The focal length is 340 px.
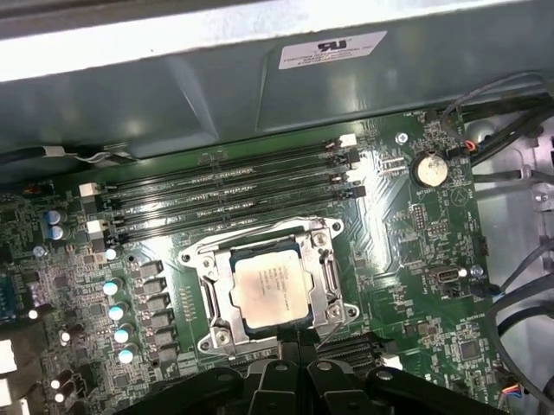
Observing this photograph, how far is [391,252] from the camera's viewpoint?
0.221 meters

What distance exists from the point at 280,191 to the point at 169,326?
0.107m

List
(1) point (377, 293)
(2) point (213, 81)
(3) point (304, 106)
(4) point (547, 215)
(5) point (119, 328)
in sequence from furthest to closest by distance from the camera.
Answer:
1. (4) point (547, 215)
2. (1) point (377, 293)
3. (5) point (119, 328)
4. (3) point (304, 106)
5. (2) point (213, 81)

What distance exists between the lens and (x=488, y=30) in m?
0.108

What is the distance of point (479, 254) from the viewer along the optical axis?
0.222 metres

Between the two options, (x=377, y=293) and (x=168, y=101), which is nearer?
(x=168, y=101)

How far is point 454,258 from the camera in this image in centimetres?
22.5

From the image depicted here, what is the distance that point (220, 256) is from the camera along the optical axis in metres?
0.206

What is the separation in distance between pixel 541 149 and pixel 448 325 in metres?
0.142

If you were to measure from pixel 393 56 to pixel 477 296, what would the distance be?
183 mm

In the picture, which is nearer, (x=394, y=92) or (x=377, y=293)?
(x=394, y=92)

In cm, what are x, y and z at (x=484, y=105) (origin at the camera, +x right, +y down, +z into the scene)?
(14.6, -7.4, 23.8)

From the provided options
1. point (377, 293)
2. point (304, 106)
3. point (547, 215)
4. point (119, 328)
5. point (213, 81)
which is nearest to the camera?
point (213, 81)

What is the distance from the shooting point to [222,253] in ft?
0.676

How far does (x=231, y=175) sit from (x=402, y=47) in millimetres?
125

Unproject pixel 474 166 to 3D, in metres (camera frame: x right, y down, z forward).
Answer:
(0.140, -0.032, 0.240)

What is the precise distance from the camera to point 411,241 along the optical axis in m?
0.222

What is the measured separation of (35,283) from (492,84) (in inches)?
11.16

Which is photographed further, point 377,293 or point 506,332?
point 506,332

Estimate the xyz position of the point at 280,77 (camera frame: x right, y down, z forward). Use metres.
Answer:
(0.001, -0.046, 0.117)

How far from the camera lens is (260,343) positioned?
0.699ft

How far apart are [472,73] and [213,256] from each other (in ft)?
0.548

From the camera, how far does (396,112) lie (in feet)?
0.717
